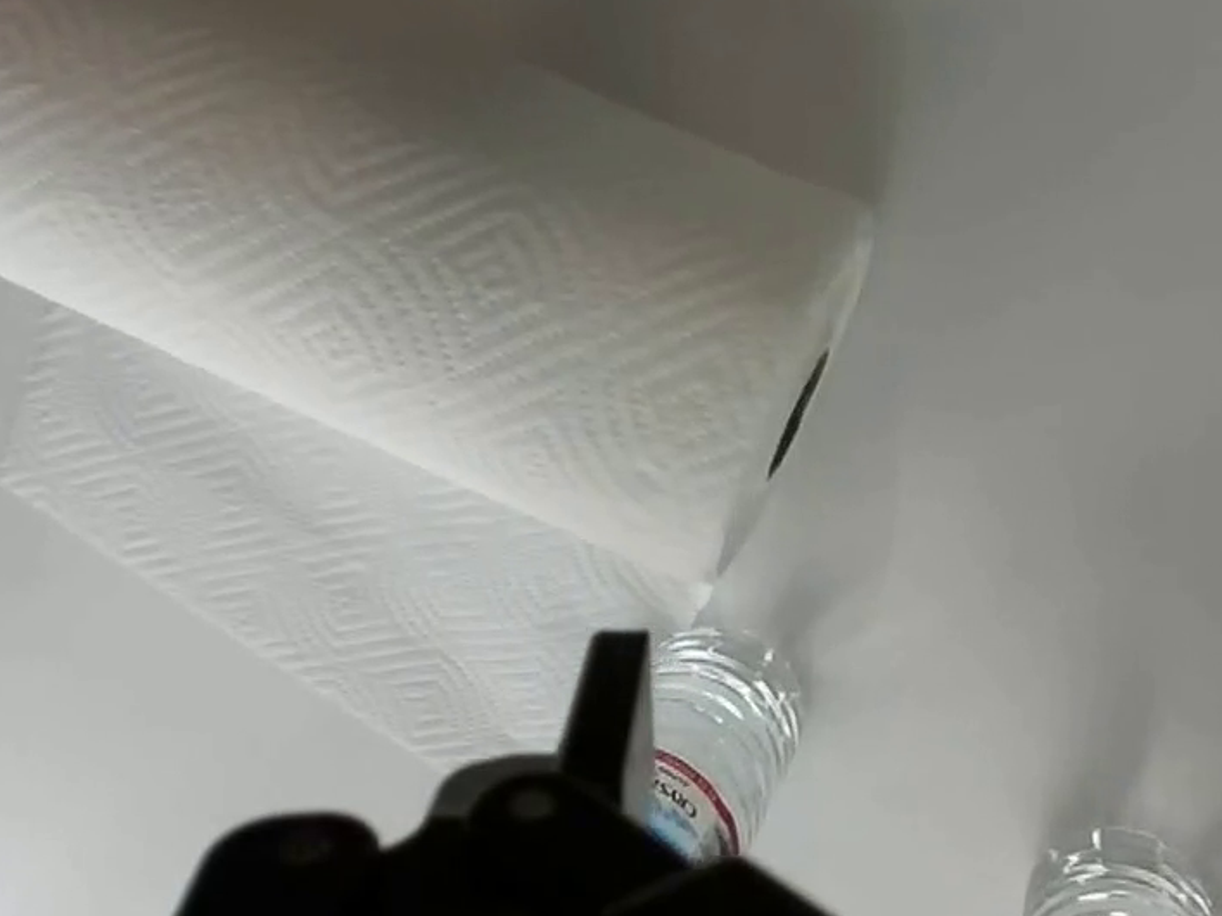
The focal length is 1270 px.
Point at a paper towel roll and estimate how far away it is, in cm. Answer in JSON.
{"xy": [517, 284], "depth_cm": 32.7}
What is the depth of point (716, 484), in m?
0.333
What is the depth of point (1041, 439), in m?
0.427
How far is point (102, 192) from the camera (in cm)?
33.8
